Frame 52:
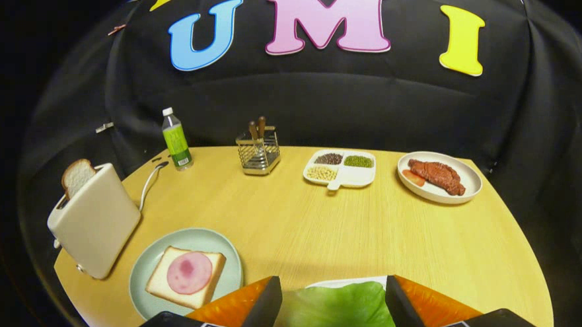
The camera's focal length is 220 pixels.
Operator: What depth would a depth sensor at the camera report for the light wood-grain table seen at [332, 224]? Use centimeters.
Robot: 34.2 cm
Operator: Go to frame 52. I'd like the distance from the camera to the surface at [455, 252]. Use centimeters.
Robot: 23.1 cm
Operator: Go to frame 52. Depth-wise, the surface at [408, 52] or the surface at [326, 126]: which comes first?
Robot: the surface at [408, 52]
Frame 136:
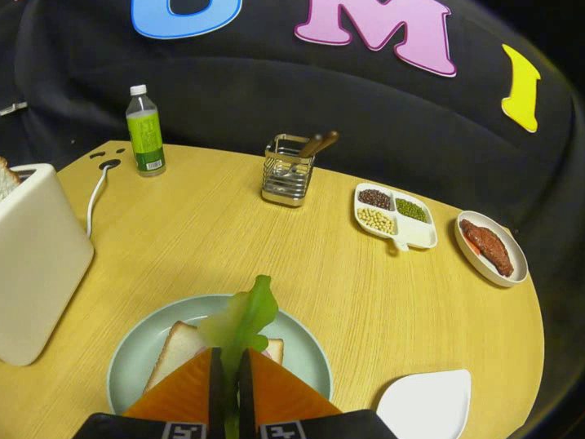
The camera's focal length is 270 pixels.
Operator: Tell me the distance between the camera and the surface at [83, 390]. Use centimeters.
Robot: 14.2 cm
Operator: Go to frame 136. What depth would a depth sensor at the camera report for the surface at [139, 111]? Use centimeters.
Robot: 39.6 cm
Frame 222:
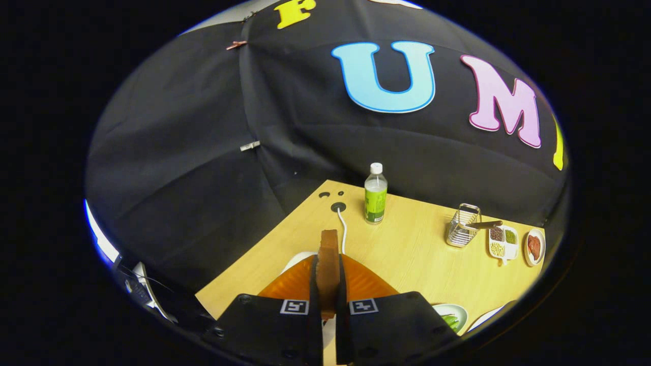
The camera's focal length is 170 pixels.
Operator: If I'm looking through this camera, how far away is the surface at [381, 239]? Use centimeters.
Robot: 44.0 cm
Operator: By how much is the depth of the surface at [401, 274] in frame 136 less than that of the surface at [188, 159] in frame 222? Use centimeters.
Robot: 8.2 cm
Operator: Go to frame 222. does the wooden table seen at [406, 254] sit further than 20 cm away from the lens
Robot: yep
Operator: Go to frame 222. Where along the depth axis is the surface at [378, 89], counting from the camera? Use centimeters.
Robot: 41.9 cm
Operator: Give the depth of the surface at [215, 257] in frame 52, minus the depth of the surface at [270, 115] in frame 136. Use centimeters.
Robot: -30.7 cm
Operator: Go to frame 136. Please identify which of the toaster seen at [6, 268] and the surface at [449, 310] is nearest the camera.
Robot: the toaster seen at [6, 268]
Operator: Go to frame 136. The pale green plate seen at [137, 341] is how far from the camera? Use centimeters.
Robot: 19.2 cm
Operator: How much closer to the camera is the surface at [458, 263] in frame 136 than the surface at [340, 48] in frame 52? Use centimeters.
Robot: 12.8 cm
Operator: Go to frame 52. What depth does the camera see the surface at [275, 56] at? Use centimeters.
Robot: 59.2 cm
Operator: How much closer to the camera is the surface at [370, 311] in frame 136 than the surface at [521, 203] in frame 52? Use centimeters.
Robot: 14.4 cm
